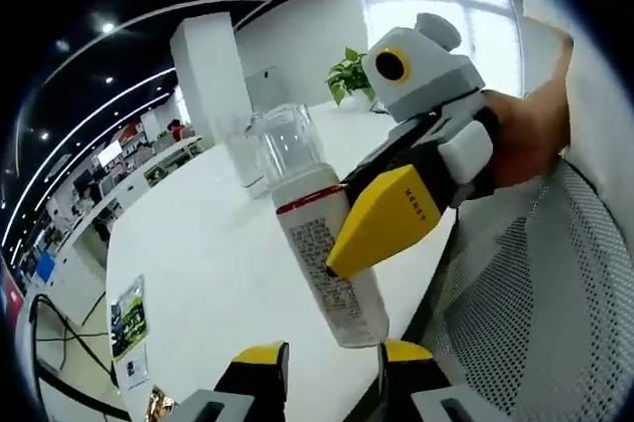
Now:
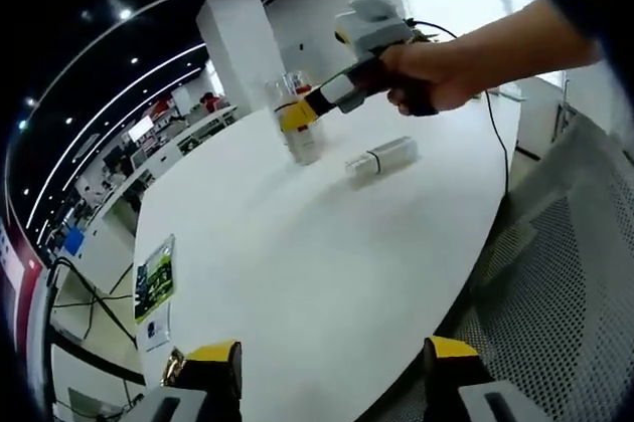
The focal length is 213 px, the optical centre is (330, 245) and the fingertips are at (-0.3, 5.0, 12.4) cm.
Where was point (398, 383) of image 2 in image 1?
[364, 399]
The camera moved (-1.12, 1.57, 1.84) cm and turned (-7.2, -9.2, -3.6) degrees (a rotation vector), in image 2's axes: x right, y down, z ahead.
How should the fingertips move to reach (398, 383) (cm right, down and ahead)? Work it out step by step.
Same point in image 1: (364, 399)
Lens distortion: too large to triangulate
Estimated depth ≈ 13.0 cm
Right of the camera ≈ 5.1 cm
Down from the camera ≈ 10.4 cm
From the fingertips = (right, down, depth) − fingertips = (5.1, 10.4, 13.0) − (-0.3, 5.0, 12.4) = (5.4, 5.4, 0.6) cm
Would the fingertips close on that exact spot? no
